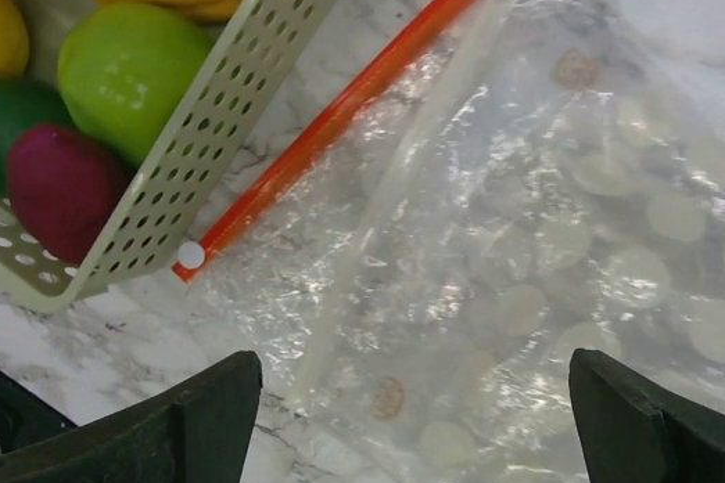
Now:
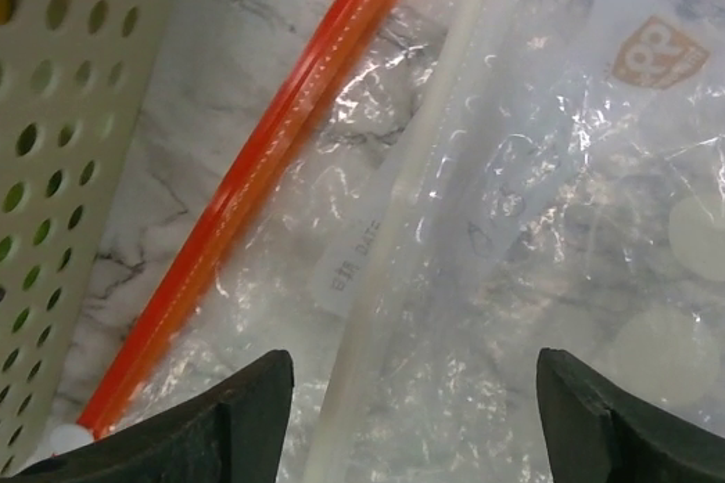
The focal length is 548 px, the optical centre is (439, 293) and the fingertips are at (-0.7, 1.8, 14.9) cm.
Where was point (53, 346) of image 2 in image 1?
[192, 205]
